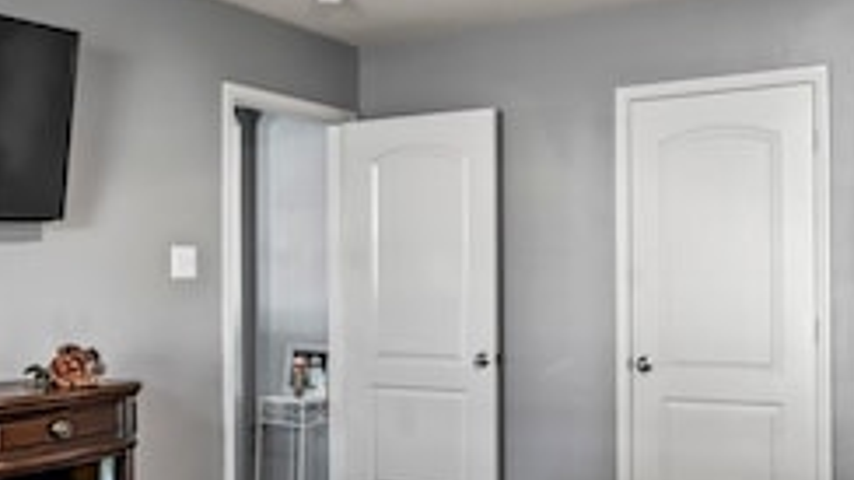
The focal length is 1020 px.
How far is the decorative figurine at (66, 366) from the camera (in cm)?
311.3
